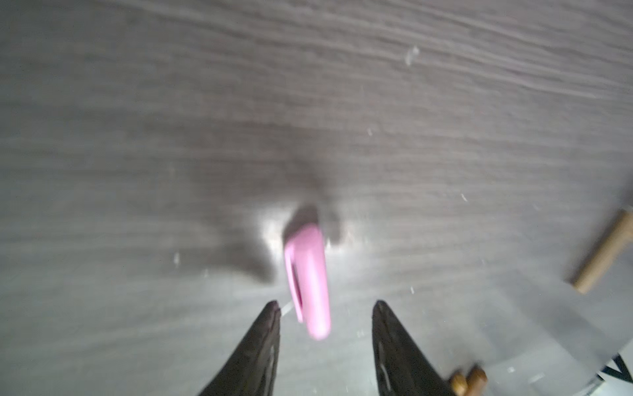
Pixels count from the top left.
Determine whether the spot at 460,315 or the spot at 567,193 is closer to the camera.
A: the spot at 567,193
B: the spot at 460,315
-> A
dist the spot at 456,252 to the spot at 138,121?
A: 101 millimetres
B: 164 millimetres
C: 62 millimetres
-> B
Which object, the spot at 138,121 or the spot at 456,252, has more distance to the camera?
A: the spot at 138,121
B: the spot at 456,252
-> B
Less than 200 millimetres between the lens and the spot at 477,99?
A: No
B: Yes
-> B
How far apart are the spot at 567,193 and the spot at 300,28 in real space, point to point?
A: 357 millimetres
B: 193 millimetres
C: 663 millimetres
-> B
